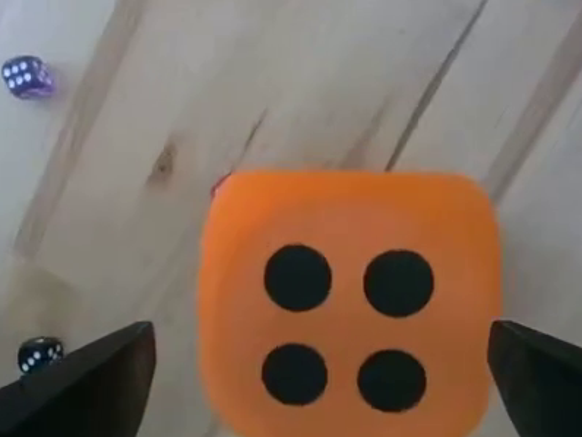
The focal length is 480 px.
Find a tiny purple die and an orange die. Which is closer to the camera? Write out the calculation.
Tiny purple die: at (25, 75), depth ≈ 18.8 cm
Orange die: at (351, 297), depth ≈ 11.8 cm
Depths: 11.8 < 18.8
Closer to the camera: orange die
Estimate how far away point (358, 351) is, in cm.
12.0
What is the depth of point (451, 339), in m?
0.116
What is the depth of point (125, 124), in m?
0.199
